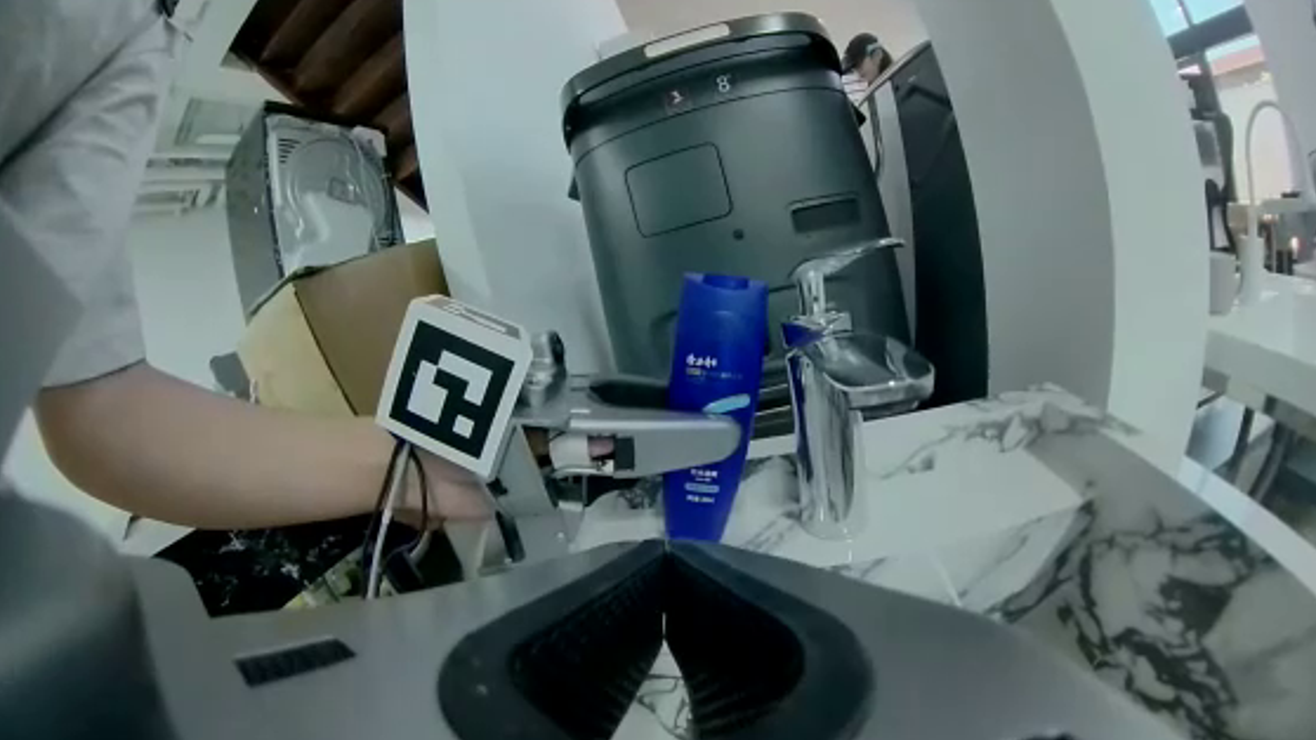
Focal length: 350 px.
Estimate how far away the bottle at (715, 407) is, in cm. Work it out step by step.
True size: about 4.6 cm
Edge pixels: (671, 403), (753, 412)
Size in pixels = sqrt((753 - 671)^2 + (412 - 403)^2) = 82 px
Distance from the camera = focal length * true size / size in pixels = 350 * 4.6 / 82 = 19.6 cm
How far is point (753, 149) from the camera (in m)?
0.500
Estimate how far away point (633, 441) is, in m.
0.180
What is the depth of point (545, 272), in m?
0.737
